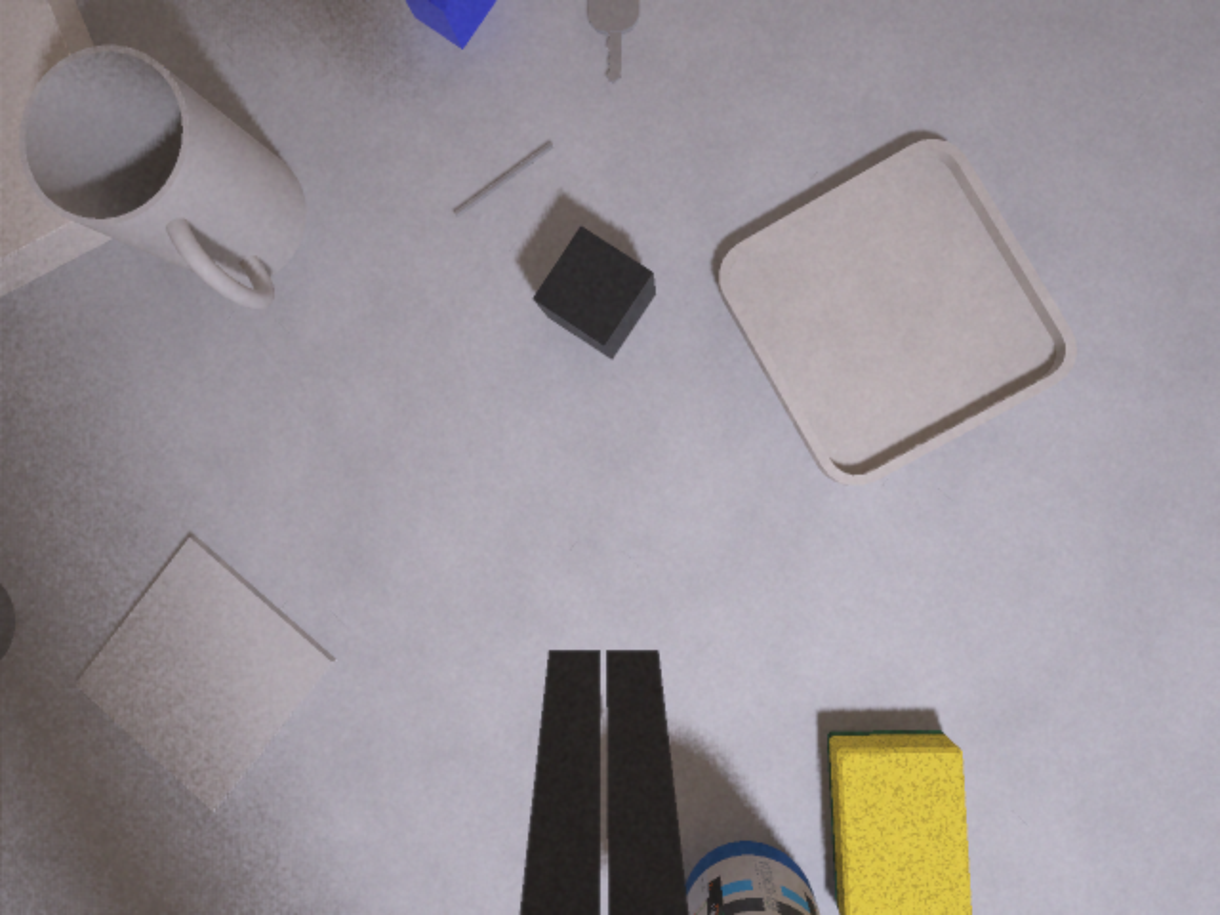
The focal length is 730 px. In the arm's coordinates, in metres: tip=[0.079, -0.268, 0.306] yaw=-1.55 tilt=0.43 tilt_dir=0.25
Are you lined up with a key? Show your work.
Key: pixel (614, 25)
Going straight down, the gripper lands at: (658, 528)
Error right in the picture ~ -0.024 m
Error up in the picture ~ 0.276 m
Picture right, in the arm's axes = (cos(yaw), sin(yaw)) = (cos(-1.55), sin(-1.55)) = (0.021, -1.000)
Picture up, in the arm's axes = (-sin(yaw), cos(yaw)) = (1.000, 0.021)
Move = error right * picture right + error up * picture up = -0.024 * (0.021, -1.000) + 0.276 * (1.000, 0.021) = (0.275, 0.030) m
Target = tip + move = (0.079, -0.268) + (0.275, 0.030) = (0.354, -0.238) m
Distance to move = sqrt(0.275**2 + 0.030**2) = 0.277 m
Lined up (within 0.02 m)? 0.277 >= 0.02, so no
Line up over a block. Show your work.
Block: pixel (595, 292)
Going straight down, the gripper lands at: (658, 528)
Error right in the picture ~ -0.031 m
Error up in the picture ~ 0.119 m
Picture right, in the arm's axes = (cos(yaw), sin(yaw)) = (cos(-1.55), sin(-1.55)) = (0.021, -1.000)
Picture up, in the arm's axes = (-sin(yaw), cos(yaw)) = (1.000, 0.021)
Move = error right * picture right + error up * picture up = -0.031 * (0.021, -1.000) + 0.119 * (1.000, 0.021) = (0.118, 0.033) m
Target = tip + move = (0.079, -0.268) + (0.118, 0.033) = (0.197, -0.235) m
Distance to move = sqrt(0.118**2 + 0.033**2) = 0.123 m
Lined up before moving (within 0.02 m)? 0.123 >= 0.02, so no
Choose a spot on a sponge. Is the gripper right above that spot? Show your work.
Sponge: pixel (898, 822)
Going straight down, the gripper lands at: (658, 528)
Error right in the picture ~ 0.116 m
Error up in the picture ~ -0.138 m
Picture right, in the arm's axes = (cos(yaw), sin(yaw)) = (cos(-1.55), sin(-1.55)) = (0.021, -1.000)
Picture up, in the arm's axes = (-sin(yaw), cos(yaw)) = (1.000, 0.021)
Move = error right * picture right + error up * picture up = 0.116 * (0.021, -1.000) + (-0.138) * (1.000, 0.021) = (-0.136, -0.119) m
Target = tip + move = (0.079, -0.268) + (-0.136, -0.119) = (-0.057, -0.387) m
Distance to move = sqrt((-0.136)**2 + (-0.119)**2) = 0.181 m
Lined up (within 0.02 m)? 0.181 >= 0.02, so no
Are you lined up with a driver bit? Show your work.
Driver bit: pixel (504, 180)
Going straight down, the gripper lands at: (658, 528)
Error right in the picture ~ -0.086 m
Error up in the picture ~ 0.193 m
Picture right, in the arm's axes = (cos(yaw), sin(yaw)) = (cos(-1.55), sin(-1.55)) = (0.021, -1.000)
Picture up, in the arm's axes = (-sin(yaw), cos(yaw)) = (1.000, 0.021)
Move = error right * picture right + error up * picture up = -0.086 * (0.021, -1.000) + 0.193 * (1.000, 0.021) = (0.191, 0.090) m
Target = tip + move = (0.079, -0.268) + (0.191, 0.090) = (0.270, -0.178) m
Distance to move = sqrt(0.191**2 + 0.090**2) = 0.211 m
Lined up (within 0.02 m)? 0.211 >= 0.02, so no
